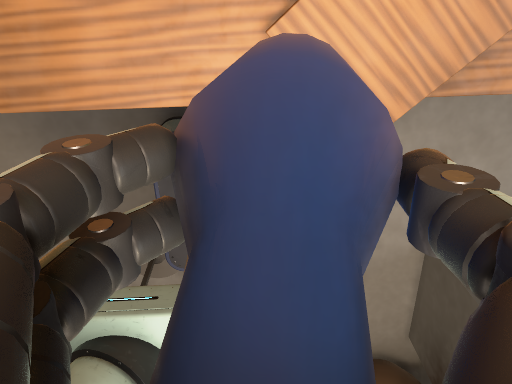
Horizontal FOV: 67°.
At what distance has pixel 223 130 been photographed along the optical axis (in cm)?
11.4

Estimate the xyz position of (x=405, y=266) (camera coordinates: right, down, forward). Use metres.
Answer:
(0.700, 0.349, 1.812)

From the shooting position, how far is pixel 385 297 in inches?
74.44

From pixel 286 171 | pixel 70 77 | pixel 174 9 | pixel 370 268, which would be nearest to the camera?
pixel 286 171

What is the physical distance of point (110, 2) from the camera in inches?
21.61

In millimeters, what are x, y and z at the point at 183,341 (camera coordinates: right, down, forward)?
(-11, 23, 61)

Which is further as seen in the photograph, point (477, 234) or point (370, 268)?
point (370, 268)

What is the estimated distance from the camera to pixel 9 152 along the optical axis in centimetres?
150.2

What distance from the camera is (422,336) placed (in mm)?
1843

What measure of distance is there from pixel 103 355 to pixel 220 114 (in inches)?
24.30

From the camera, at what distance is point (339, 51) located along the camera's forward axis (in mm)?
571

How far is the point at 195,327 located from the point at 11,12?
2.150ft

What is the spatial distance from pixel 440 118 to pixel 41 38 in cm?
139.2

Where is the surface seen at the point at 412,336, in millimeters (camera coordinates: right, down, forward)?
(793, 732, 1960)

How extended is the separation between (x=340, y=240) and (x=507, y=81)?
2.236 feet

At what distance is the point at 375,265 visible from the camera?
1.803 metres

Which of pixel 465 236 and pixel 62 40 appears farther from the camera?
pixel 62 40

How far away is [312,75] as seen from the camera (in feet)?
0.411

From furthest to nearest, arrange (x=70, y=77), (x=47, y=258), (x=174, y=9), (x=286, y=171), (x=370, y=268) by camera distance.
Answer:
(x=370, y=268)
(x=70, y=77)
(x=174, y=9)
(x=47, y=258)
(x=286, y=171)

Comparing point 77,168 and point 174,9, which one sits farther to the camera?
point 174,9

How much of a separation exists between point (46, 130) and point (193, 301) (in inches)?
63.97

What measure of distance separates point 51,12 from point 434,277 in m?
1.691

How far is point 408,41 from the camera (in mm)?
569
